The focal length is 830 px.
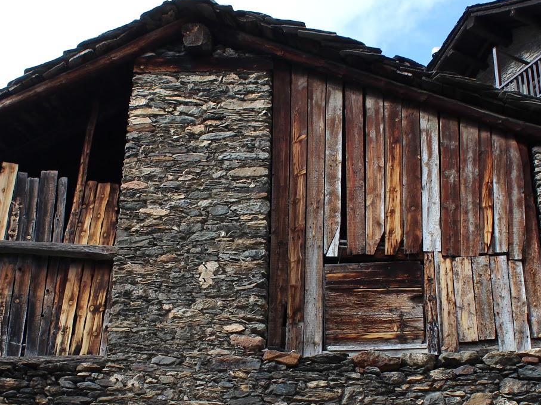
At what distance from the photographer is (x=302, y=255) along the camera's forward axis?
26.0 ft

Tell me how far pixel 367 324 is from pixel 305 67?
2.93 m

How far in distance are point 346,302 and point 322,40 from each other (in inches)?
107

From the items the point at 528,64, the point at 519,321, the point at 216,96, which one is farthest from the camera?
the point at 528,64

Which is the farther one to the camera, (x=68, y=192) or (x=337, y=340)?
(x=68, y=192)

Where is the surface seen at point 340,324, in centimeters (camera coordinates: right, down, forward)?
(65, 113, 760)

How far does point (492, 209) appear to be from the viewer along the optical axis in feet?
25.9

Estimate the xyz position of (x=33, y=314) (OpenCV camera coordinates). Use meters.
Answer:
(-2.28, 1.08, 7.82)

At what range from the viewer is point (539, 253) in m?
7.60

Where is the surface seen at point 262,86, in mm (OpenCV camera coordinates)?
(-93, -1201, 8719)

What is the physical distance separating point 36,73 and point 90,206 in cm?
153

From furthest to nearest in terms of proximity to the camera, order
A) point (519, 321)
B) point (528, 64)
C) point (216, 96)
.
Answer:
1. point (528, 64)
2. point (216, 96)
3. point (519, 321)

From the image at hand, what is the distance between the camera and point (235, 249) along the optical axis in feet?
25.7

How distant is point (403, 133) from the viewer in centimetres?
839

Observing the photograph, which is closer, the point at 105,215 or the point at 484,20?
the point at 105,215

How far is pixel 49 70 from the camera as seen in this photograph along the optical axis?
28.5ft

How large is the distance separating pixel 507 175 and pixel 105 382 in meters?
4.24

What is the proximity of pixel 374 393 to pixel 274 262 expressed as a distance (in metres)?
1.58

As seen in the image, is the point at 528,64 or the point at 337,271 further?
the point at 528,64

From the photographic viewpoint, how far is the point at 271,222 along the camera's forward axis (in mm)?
8080

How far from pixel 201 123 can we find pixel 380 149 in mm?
1850

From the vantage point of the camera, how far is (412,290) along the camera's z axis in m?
7.68

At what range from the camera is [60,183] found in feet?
28.2
